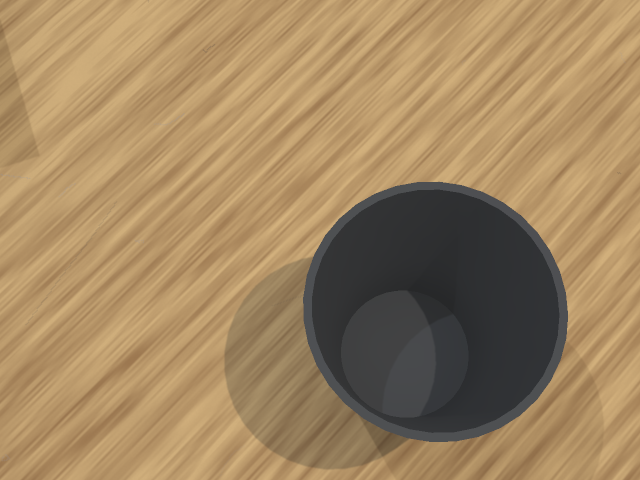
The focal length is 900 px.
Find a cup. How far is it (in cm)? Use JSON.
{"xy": [435, 311], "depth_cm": 41.0}
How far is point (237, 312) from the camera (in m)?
0.41
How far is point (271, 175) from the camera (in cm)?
43.2
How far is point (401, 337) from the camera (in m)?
0.41
